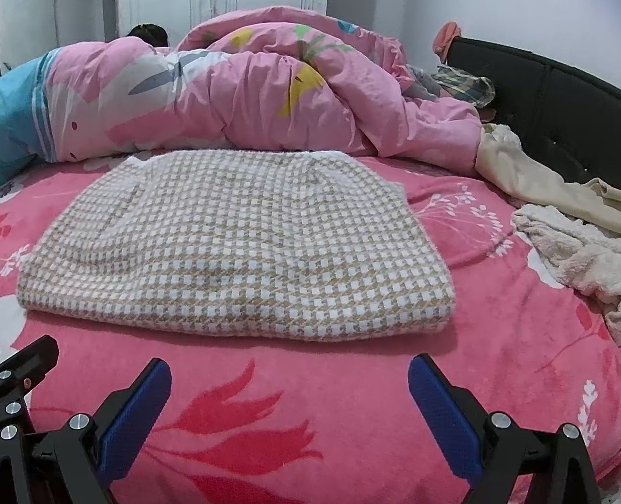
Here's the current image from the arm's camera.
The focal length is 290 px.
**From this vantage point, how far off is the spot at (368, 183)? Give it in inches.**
roughly 14.8 inches

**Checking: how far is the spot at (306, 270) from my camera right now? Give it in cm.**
roughly 28.0 centimeters

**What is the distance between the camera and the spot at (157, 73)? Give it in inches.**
roughly 17.2 inches

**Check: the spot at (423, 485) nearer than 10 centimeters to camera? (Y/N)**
N

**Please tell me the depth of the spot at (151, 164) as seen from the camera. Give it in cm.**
roughly 38.6 centimeters

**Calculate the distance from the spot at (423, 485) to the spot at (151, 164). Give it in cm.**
roughly 50.5 centimeters

